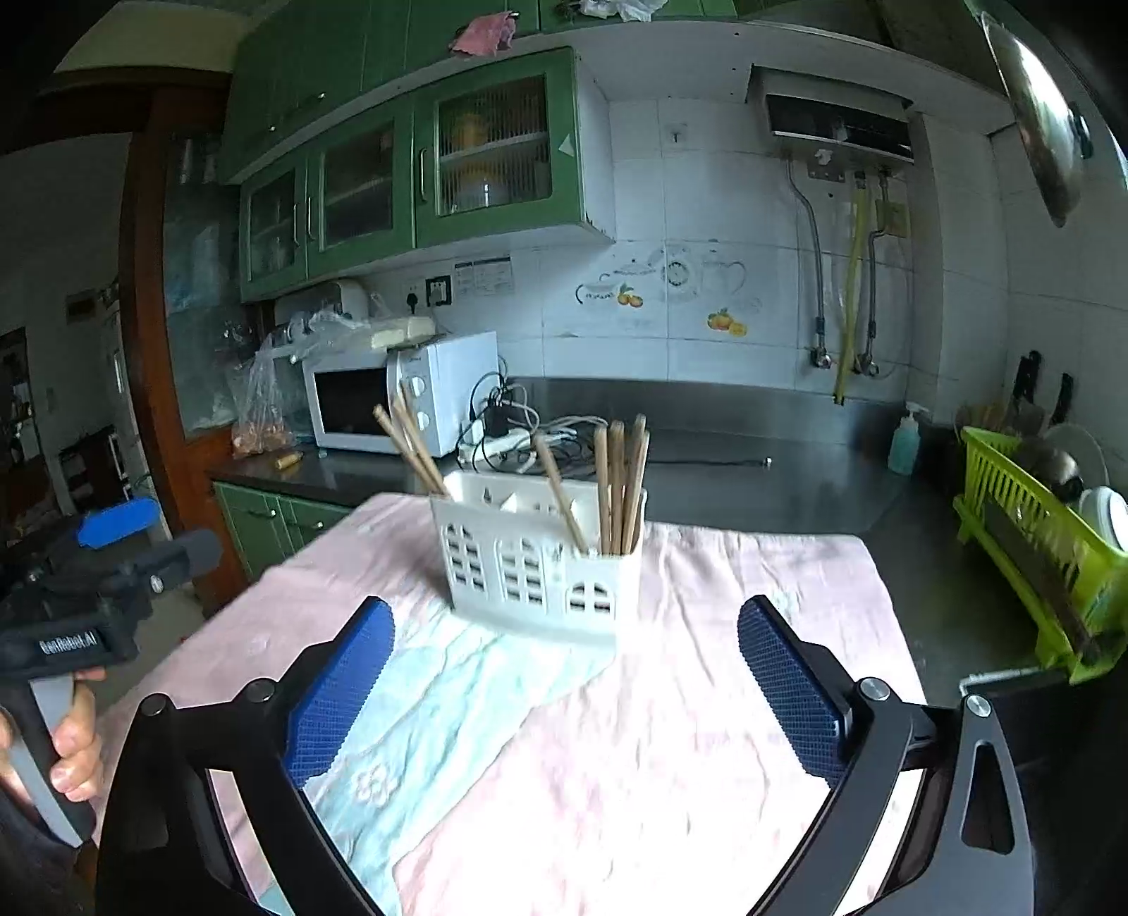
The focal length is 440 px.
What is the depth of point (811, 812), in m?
0.20
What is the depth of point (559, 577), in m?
0.37
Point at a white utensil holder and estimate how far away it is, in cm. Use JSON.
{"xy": [519, 573], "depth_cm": 38.1}
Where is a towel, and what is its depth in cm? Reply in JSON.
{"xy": [456, 691], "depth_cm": 34.5}
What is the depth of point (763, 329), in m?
0.94
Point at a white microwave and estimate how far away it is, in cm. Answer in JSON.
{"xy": [444, 370], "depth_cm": 87.7}
